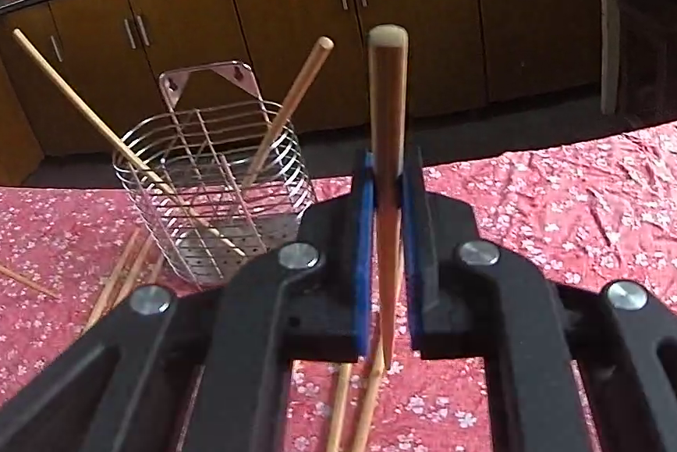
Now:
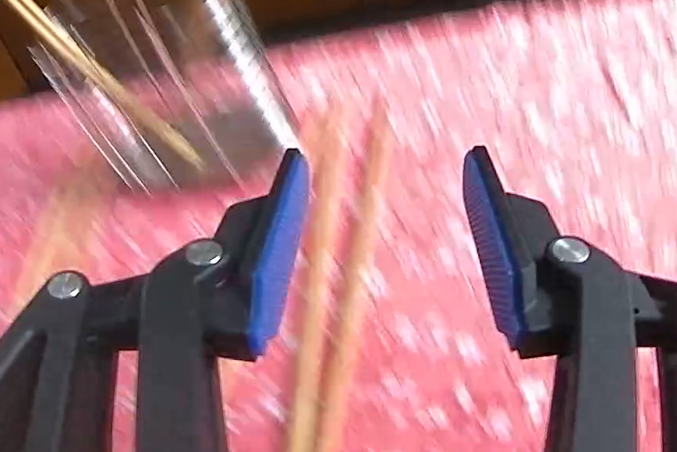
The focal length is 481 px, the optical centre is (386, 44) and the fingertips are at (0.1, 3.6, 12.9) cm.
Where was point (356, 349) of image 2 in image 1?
[375, 416]
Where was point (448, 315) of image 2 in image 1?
[450, 393]
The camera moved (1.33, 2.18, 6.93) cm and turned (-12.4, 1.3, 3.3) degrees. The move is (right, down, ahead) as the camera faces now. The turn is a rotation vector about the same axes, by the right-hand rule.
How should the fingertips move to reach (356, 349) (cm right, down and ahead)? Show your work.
Match in image 1: (375, 416)
Lens distortion: too large to triangulate
Depth ≈ 20.1 cm
Right of the camera ≈ -1.5 cm
Down from the camera ≈ 14.9 cm
Offset = (right, down, depth) − fingertips = (-1.5, 14.9, 20.1) − (0.1, 3.6, 12.9) = (-1.6, 11.3, 7.2) cm
Between the fingers? no
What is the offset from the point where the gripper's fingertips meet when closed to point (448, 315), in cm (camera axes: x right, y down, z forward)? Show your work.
Match in image 1: (450, 393)
Lens distortion: too large to triangulate
Depth ≈ 20.8 cm
Right of the camera ≈ 3.1 cm
Down from the camera ≈ 13.3 cm
Offset = (right, down, depth) − fingertips = (3.1, 13.3, 20.8) − (0.1, 3.6, 12.9) = (3.0, 9.7, 7.9) cm
Between the fingers? no
